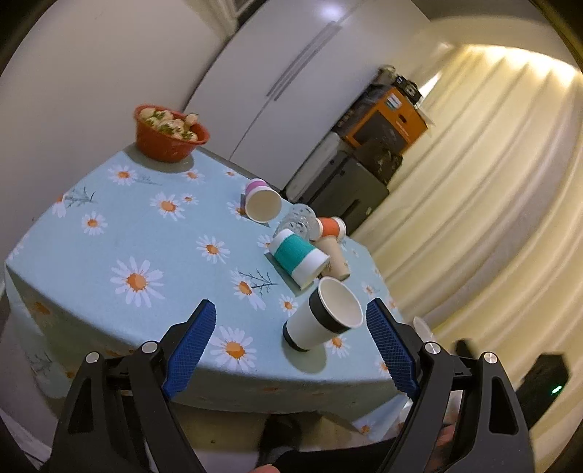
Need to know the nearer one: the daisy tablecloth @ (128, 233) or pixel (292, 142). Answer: the daisy tablecloth @ (128, 233)
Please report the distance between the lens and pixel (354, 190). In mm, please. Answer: around 1320 mm
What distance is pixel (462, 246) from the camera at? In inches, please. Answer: around 34.4 in
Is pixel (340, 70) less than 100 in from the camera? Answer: yes
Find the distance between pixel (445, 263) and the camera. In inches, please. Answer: around 36.6 in
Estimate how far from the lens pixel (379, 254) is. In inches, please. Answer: around 51.9 in
